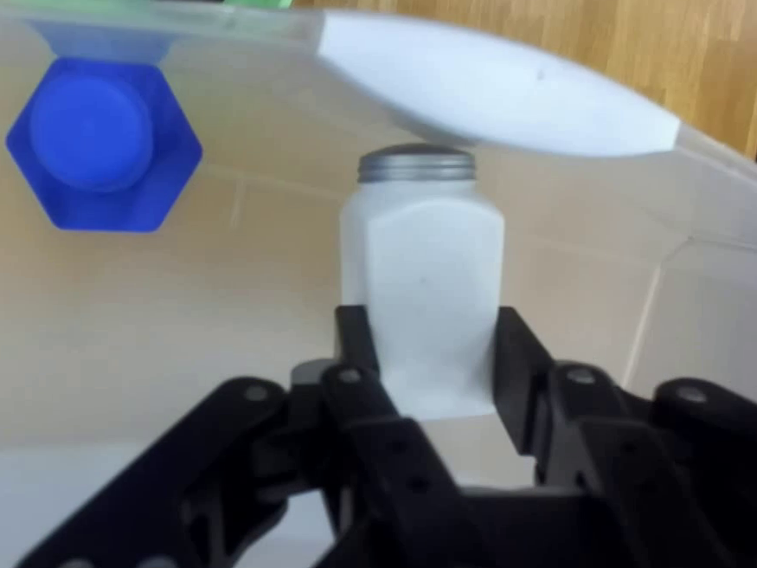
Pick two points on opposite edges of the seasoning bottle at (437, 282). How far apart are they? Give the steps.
Physical size ≈ 4.0 cm
Opposite edges: (341, 282), (501, 282)
Apparent size = 501 - 341 = 160 px
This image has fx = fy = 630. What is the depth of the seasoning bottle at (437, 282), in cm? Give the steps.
Distance from the camera = focal length × physical size / apparent size = 630 × 4.0 / 160 = 15.8 cm
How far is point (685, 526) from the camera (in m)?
0.08
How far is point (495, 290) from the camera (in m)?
0.15
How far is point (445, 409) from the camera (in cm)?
15.8
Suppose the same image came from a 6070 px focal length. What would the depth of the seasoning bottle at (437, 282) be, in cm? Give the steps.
Distance from the camera = focal length × physical size / apparent size = 6070 × 4.0 / 160 = 151.8 cm
